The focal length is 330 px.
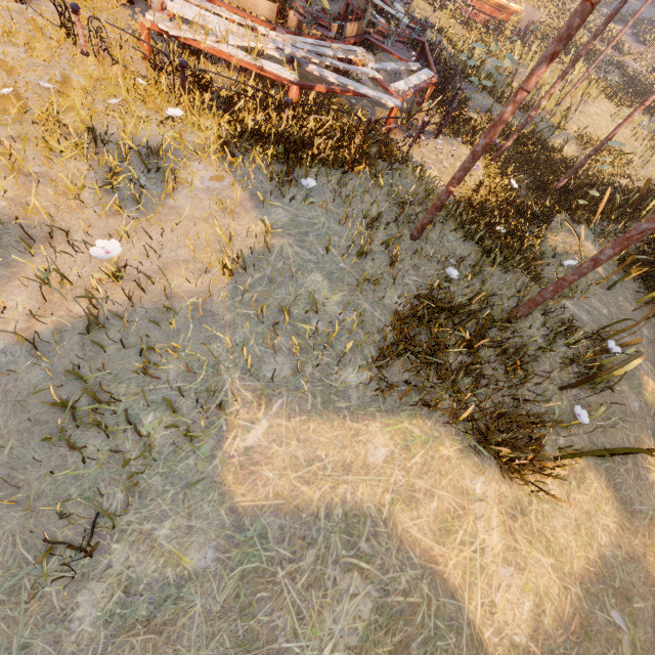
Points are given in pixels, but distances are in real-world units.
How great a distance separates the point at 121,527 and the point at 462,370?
3.89 m

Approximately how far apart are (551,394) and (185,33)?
9.39 metres

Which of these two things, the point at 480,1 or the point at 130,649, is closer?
the point at 130,649

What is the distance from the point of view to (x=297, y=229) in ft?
17.2

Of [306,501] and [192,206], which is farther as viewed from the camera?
[192,206]

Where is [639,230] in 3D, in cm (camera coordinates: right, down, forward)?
(351, -109, 368)

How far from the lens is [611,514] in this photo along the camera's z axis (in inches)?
169

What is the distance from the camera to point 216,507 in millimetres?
3055

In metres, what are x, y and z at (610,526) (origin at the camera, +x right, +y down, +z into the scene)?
(3.62, 2.55, 4.19)

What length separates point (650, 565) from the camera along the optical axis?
4.12 m

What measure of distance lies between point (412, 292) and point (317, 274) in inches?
59.2

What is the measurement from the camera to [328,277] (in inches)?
190

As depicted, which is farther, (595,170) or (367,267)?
(595,170)

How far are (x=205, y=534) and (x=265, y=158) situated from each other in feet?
19.6

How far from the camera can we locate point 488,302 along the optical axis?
5.50 m

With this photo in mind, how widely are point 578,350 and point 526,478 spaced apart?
9.50 ft

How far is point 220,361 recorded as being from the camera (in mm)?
3650

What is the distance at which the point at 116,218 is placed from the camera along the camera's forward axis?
460 cm

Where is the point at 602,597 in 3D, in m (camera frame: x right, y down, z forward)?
(3.09, 3.03, 3.68)

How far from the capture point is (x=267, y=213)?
210 inches

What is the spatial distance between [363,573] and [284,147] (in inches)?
260

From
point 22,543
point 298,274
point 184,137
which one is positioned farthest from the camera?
point 184,137

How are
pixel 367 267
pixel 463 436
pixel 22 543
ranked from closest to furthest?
pixel 22 543, pixel 463 436, pixel 367 267
